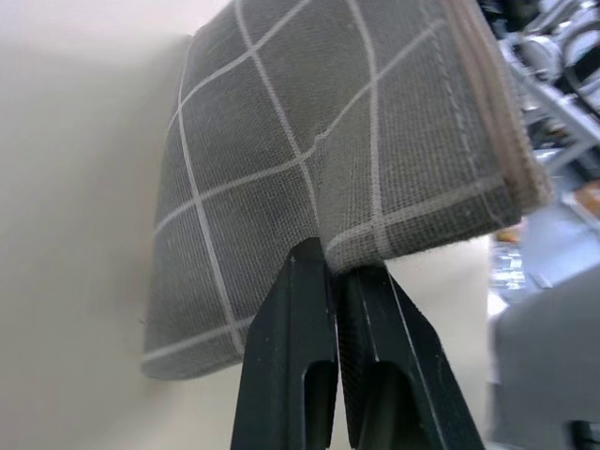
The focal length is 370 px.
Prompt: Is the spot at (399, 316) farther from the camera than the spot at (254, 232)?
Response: no

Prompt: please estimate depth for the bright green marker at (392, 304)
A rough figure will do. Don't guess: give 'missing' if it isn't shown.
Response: missing

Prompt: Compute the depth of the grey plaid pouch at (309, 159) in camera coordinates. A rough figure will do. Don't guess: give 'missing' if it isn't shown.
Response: approximately 107mm

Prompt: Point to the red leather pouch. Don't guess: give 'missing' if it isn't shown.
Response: missing

